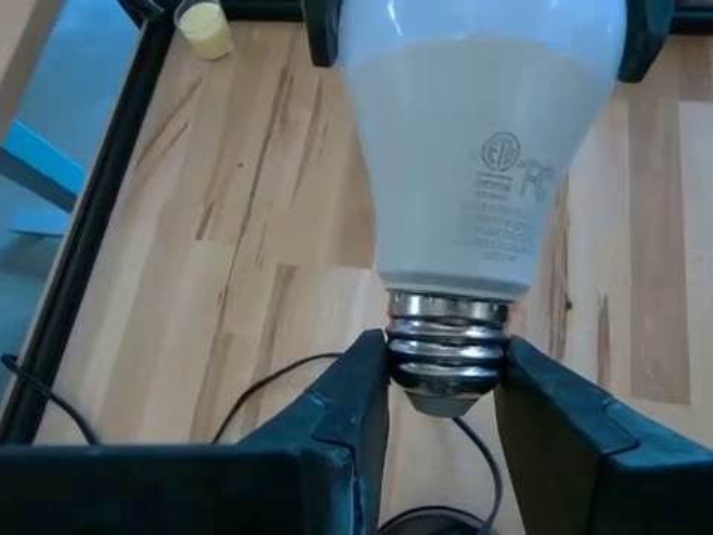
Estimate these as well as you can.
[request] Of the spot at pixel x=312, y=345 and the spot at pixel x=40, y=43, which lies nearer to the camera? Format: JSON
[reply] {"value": "spot at pixel x=312, y=345"}
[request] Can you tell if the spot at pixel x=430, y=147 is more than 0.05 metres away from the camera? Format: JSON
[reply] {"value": true}
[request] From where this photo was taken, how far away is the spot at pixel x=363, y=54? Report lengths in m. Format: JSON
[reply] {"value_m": 0.094}
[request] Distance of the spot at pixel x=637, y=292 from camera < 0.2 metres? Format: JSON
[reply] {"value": false}
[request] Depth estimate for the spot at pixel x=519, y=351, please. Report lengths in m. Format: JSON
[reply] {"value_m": 0.091}
